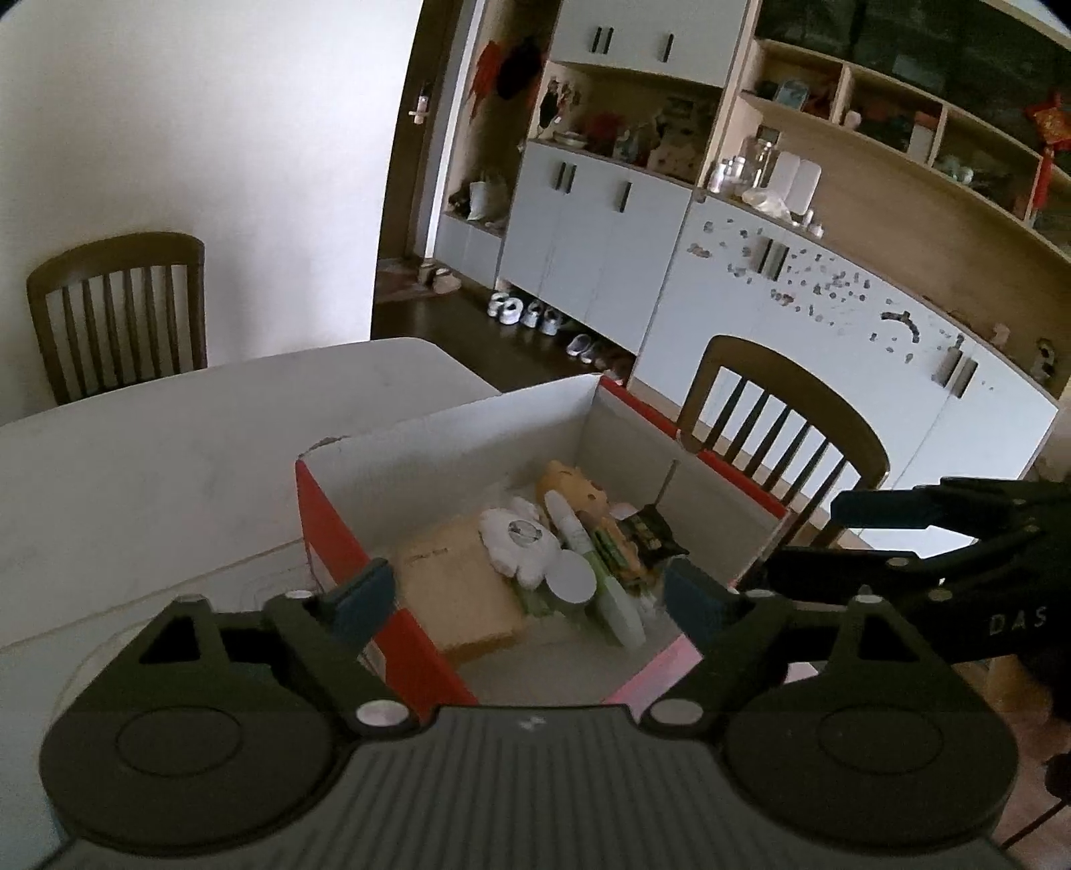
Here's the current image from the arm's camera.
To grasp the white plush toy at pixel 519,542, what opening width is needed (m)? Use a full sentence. To fit around the white plush toy at pixel 519,542, the fingers should spread 0.040 m.
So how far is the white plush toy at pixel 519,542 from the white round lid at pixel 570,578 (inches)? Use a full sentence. The 3D distance between the white plush toy at pixel 519,542 and the white round lid at pixel 570,578 comes to 2.0 in.
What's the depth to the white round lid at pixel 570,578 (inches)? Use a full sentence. The white round lid at pixel 570,578 sits 12.7 in from the camera.
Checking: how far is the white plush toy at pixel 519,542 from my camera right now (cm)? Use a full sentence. The white plush toy at pixel 519,542 is at a depth of 29.9 cm.
